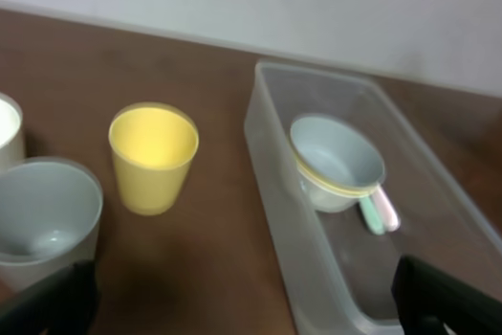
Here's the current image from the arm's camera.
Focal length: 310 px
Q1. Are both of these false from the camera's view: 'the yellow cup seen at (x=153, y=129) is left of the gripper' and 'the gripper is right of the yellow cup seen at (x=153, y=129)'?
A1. no

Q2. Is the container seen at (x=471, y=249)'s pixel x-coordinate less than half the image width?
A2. no

